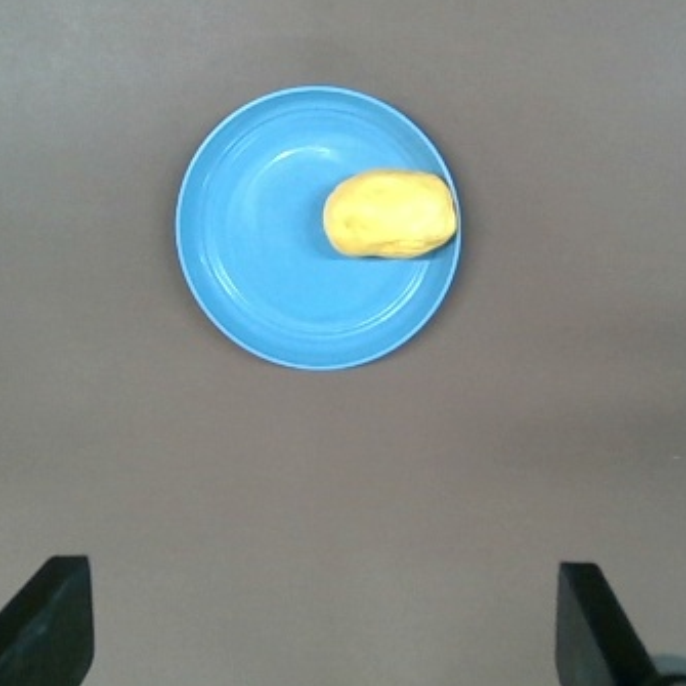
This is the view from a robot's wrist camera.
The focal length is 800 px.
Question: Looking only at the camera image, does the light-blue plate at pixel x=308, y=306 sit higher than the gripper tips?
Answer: Yes.

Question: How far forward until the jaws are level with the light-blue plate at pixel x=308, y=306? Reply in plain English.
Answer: The light-blue plate: 17 inches.

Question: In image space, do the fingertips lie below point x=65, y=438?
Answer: Yes.

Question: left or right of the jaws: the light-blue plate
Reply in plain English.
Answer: For the light-blue plate, it's left.

